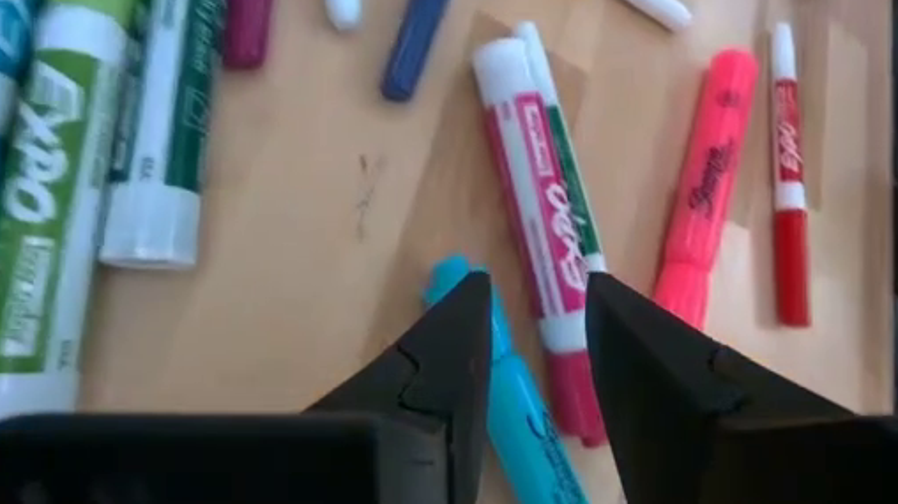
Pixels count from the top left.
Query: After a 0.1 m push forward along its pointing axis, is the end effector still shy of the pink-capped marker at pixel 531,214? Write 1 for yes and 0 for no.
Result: 0
